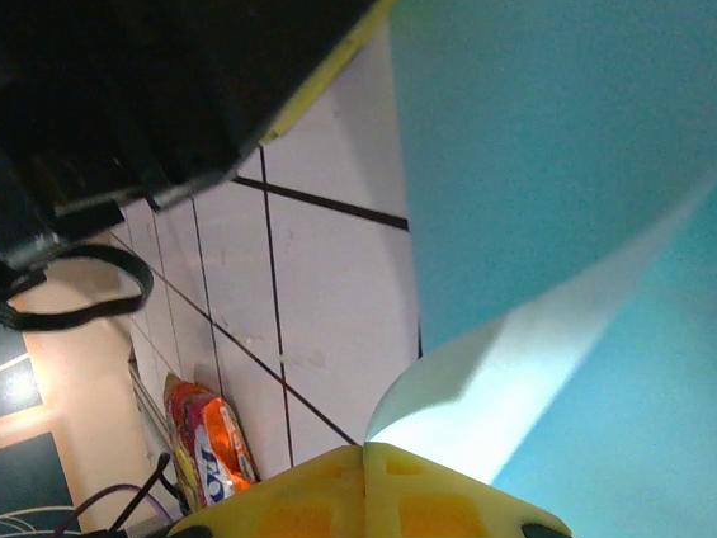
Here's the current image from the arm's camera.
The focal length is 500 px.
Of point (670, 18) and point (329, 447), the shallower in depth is point (670, 18).
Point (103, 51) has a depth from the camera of 0.091 meters.
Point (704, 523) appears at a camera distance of 0.098 meters.
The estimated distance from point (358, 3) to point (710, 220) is 0.072 meters.
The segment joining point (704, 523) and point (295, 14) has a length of 0.125 meters.
